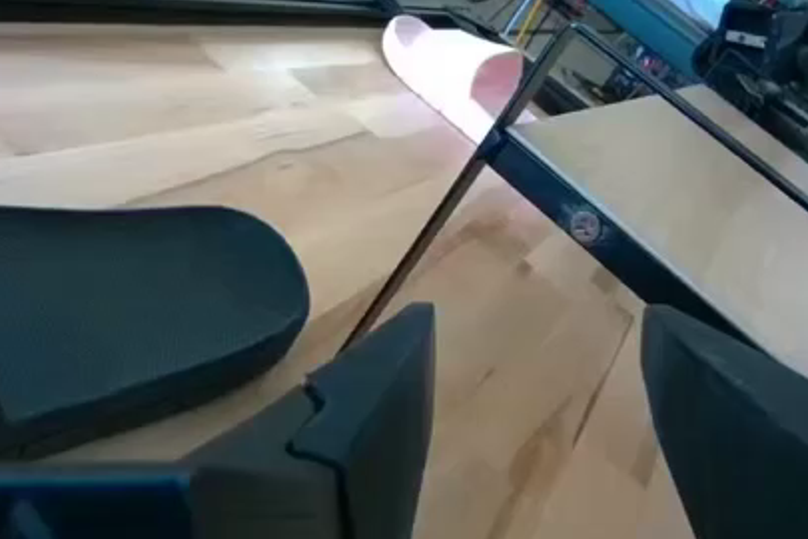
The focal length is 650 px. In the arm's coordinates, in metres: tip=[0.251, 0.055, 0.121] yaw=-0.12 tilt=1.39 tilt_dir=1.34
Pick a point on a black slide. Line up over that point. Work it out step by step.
Black slide: at (44, 324)
Where the gripper would land: below the image
Gap right in the image: about -0.091 m
Gap up in the image: about 0.056 m
Image right, in the arm's axes = (cos(yaw), sin(yaw)) = (cos(-0.12), sin(-0.12)) = (0.993, -0.120)
Image up, in the arm's axes = (-sin(yaw), cos(yaw)) = (0.120, 0.993)
Move = gap right * image right + gap up * image up = -0.091 * (0.993, -0.120) + 0.056 * (0.120, 0.993) = (-0.084, 0.067) m
Goal = tip + move = (0.251, 0.055) + (-0.084, 0.067) = (0.167, 0.122) m
Length of the move = sqrt((-0.084)^2 + 0.067^2) = 0.107 m
Lined up to begin with (within 0.02 m)? 0.107 >= 0.02, so no
